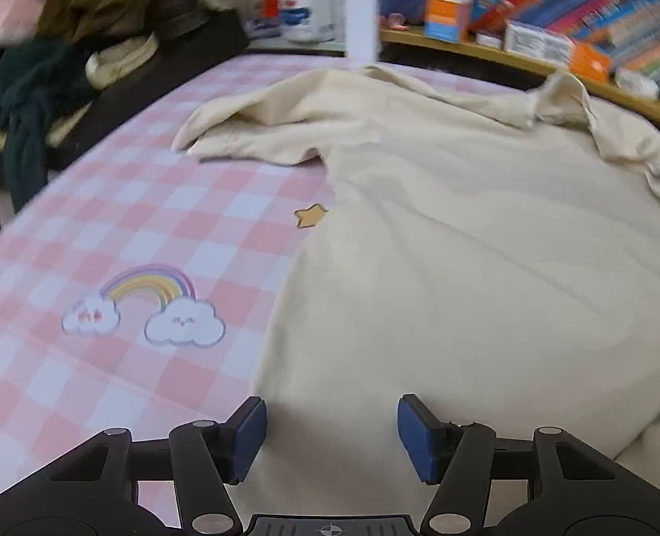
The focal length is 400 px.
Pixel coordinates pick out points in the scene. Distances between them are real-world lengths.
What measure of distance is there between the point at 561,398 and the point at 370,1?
47.6 centimetres

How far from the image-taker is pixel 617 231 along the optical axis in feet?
0.77

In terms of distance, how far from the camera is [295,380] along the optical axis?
0.526 ft

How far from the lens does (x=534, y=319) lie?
6.87 inches

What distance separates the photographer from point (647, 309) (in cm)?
18.4

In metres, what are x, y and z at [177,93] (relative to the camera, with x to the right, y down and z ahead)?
(-0.178, -0.209, 0.426)

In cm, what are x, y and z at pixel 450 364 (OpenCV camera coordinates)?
(5.0, 4.0, 16.2)

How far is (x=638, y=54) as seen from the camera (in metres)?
0.39

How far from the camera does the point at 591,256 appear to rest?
217 mm

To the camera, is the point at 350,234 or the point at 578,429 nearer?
the point at 578,429

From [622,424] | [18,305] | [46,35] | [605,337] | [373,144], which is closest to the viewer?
[622,424]

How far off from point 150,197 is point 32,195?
0.22m

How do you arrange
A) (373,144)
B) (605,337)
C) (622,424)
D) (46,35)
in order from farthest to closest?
(46,35), (373,144), (605,337), (622,424)

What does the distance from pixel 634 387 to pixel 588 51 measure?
45.5cm

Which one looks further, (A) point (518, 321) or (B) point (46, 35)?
(B) point (46, 35)

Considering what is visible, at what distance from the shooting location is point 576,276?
20.4 centimetres

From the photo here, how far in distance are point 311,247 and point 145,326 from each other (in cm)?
9.8

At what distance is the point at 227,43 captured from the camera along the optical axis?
503 millimetres

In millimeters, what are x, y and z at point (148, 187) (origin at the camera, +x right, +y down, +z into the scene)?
(-140, -65, 289)

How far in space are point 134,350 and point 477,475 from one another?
0.17m

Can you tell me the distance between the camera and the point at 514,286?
0.19 m

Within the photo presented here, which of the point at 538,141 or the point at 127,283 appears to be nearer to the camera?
the point at 127,283

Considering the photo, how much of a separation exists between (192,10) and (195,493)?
55.5 cm
